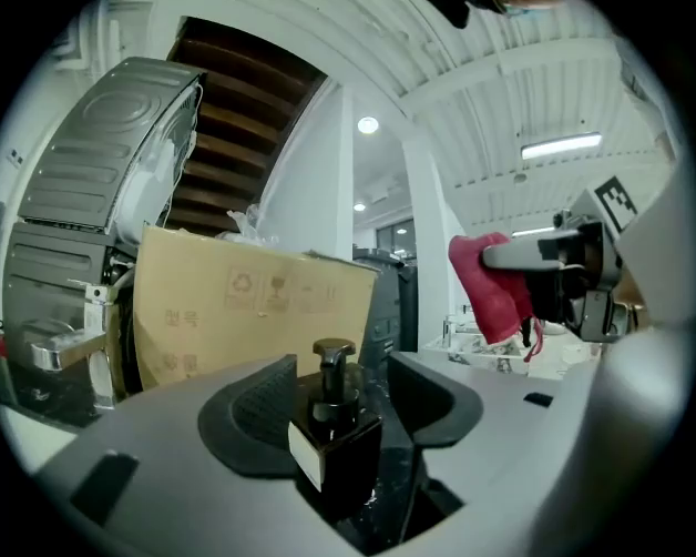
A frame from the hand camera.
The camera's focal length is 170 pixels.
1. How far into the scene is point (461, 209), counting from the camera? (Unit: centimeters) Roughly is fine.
about 305 cm
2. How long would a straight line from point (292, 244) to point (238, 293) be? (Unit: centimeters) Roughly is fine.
about 86 cm
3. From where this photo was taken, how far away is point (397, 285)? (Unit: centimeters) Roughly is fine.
about 121 cm
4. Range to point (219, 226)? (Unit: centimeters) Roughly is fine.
about 159 cm
